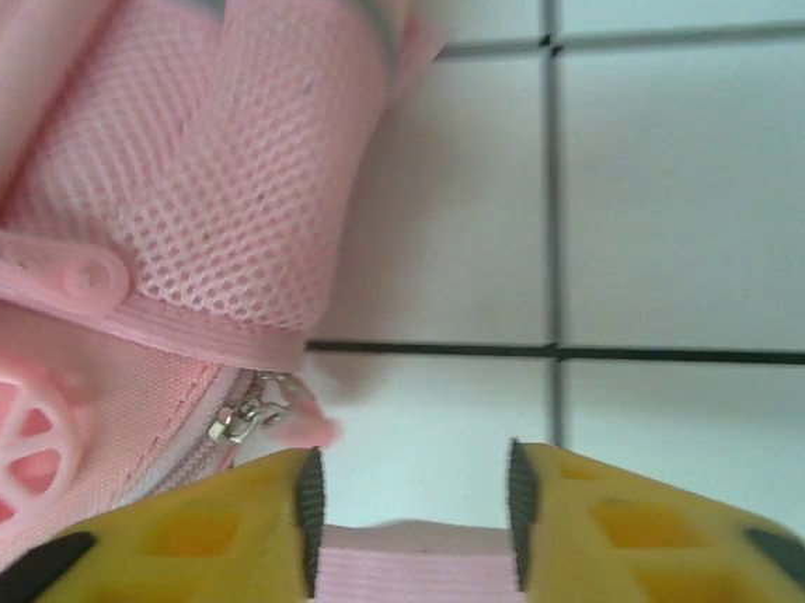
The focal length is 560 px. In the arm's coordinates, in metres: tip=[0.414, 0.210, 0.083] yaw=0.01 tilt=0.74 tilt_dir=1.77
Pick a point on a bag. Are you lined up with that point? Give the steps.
Bag: at (161, 290)
Where the gripper would land if lowered straight down: (456, 451)
Gap right in the image ≈ -0.053 m
Gap up in the image ≈ 0.036 m
Image right, in the arm's axes = (cos(yaw), sin(yaw)) = (cos(0.01), sin(0.01)) = (1.000, 0.010)
Image up, in the arm's axes = (-sin(yaw), cos(yaw)) = (-0.010, 1.000)
Move = gap right × image right + gap up × image up = -0.053 × (1.000, 0.010) + 0.036 × (-0.010, 1.000) = (-0.053, 0.035) m
Goal = tip + move = (0.414, 0.210) + (-0.053, 0.035) = (0.361, 0.245) m
Distance to move = √((-0.053)² + 0.035²) = 0.064 m
Lined up (within 0.02 m)? 0.064 ≥ 0.02, so no
